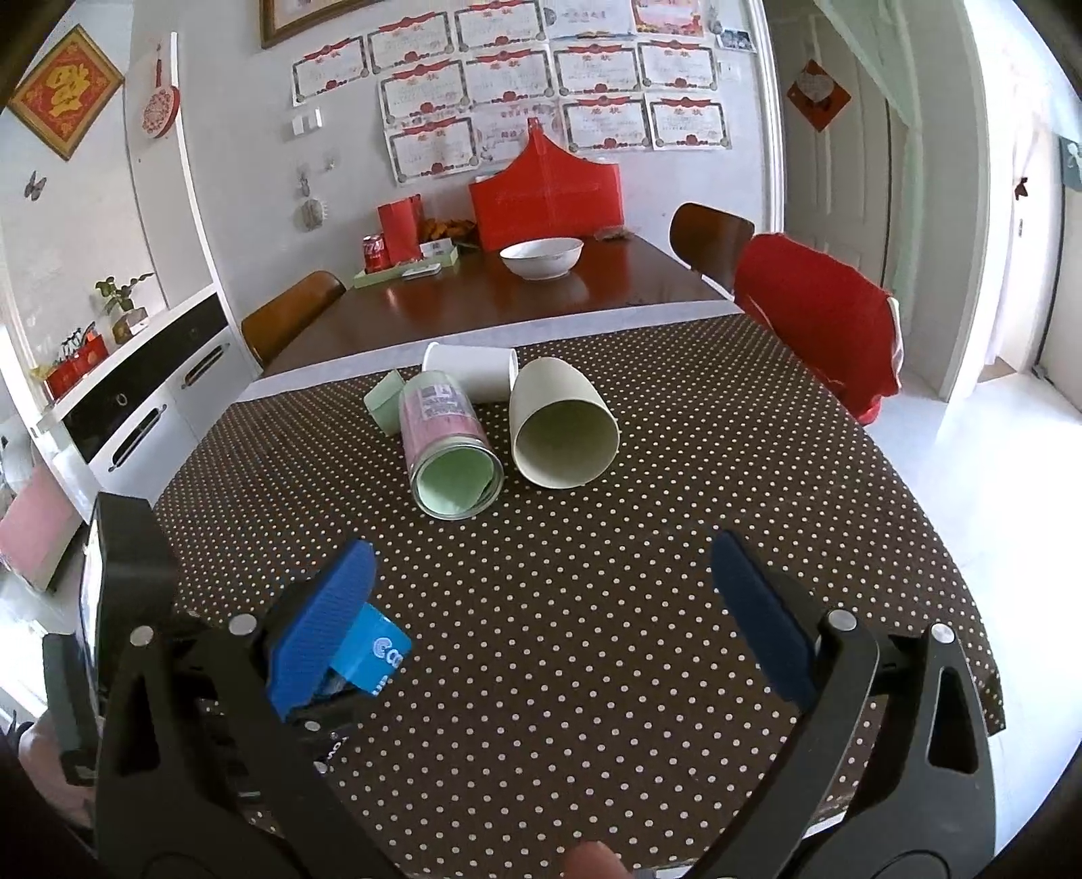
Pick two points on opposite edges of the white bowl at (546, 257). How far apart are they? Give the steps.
Actual span ≈ 14.9 cm
Opposite edges: (504, 263), (580, 255)
Span in pixels = √((580 - 504)² + (263 - 255)²) = 76 px
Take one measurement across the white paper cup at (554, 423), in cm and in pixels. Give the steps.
Actual span ≈ 7.9 cm
Opposite edges: (510, 423), (617, 423)
Span in pixels = 617 - 510 = 107 px
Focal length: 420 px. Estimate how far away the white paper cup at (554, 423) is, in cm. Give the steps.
Distance from the camera = focal length · actual span / span in pixels = 420 · 7.9 / 107 = 31.0 cm
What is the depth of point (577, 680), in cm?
20.0
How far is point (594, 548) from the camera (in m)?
0.28
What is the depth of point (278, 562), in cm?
29.2
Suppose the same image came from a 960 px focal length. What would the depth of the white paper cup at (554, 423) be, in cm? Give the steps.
Distance from the camera = focal length · actual span / span in pixels = 960 · 7.9 / 107 = 70.9 cm
